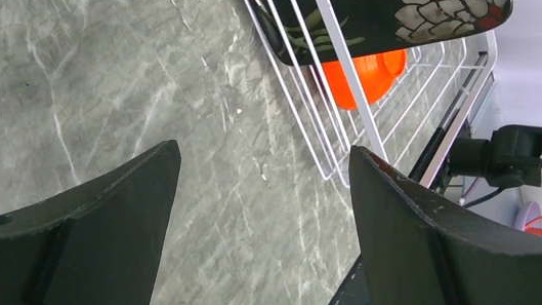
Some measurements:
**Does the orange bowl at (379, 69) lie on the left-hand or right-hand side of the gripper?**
right

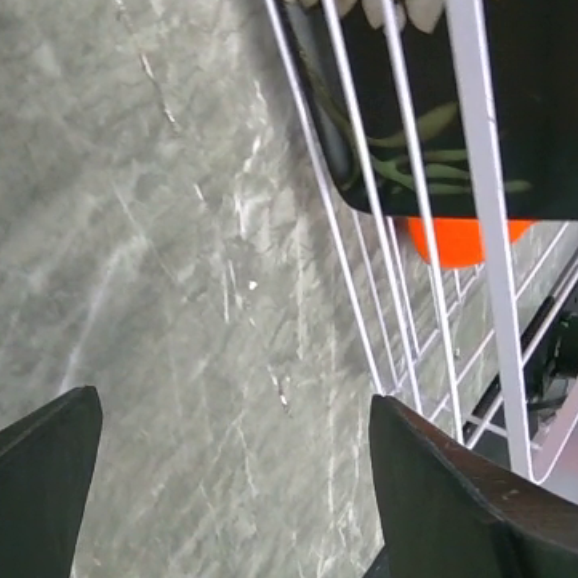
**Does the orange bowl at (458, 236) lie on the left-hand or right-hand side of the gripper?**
right

